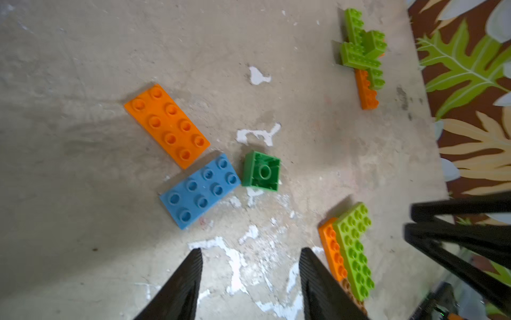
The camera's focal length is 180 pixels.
The blue plate at pixel (200, 191) has a width of 31 mm.
The blue plate at pixel (200, 191) sits 152 mm from the camera.
Physically, the blue plate at pixel (200, 191) is about 63 mm in length.
